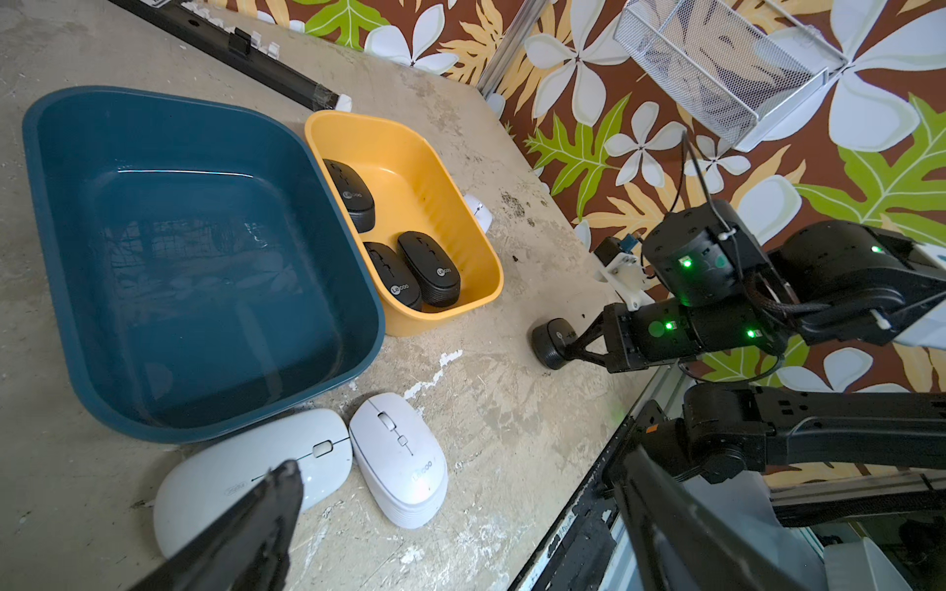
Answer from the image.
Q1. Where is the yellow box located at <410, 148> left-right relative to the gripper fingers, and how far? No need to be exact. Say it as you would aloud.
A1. left: seventy-eight millimetres

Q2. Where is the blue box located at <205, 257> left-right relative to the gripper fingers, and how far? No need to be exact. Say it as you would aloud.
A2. left: two hundred fifteen millimetres

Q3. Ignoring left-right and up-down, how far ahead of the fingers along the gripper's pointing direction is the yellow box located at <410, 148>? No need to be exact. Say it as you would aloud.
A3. four hundred one millimetres

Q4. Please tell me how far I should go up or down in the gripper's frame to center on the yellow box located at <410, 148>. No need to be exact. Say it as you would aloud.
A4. up: forty-seven millimetres

